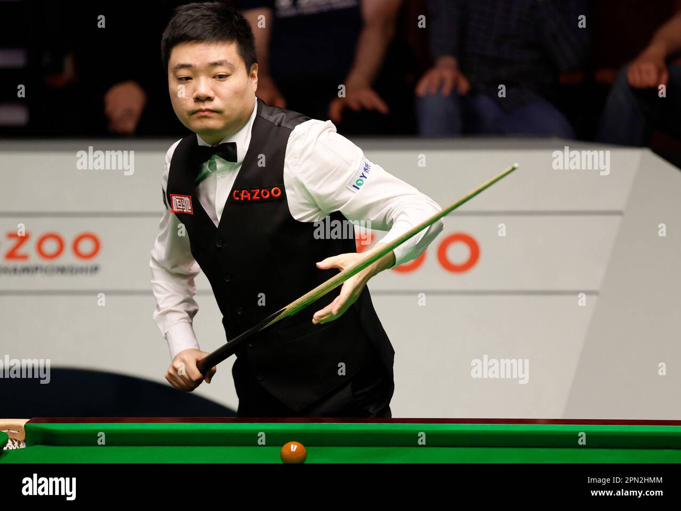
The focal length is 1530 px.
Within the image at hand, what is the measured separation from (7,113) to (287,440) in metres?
5.46

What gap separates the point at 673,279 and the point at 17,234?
3.18 metres

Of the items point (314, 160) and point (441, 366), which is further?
point (441, 366)

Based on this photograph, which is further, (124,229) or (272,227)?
(124,229)

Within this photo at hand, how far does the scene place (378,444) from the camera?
337 centimetres

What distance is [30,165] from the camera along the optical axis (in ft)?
24.8

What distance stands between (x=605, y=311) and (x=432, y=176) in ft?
3.44

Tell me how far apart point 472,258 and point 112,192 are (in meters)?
1.77

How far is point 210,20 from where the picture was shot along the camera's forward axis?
398cm

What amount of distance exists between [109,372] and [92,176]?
0.96m

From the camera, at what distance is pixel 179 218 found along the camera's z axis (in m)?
4.15

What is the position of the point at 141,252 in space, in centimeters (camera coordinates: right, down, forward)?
(-96, -1, 739)

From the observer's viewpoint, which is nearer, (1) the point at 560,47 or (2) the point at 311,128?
(2) the point at 311,128

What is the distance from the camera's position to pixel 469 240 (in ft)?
24.0

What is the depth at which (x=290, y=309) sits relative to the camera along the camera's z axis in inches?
143

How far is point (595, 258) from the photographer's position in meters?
7.32

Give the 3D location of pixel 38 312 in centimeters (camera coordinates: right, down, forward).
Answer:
(-146, 28, 741)

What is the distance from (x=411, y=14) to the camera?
25.8 feet

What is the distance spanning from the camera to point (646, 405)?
23.9 feet

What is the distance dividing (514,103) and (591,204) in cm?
78
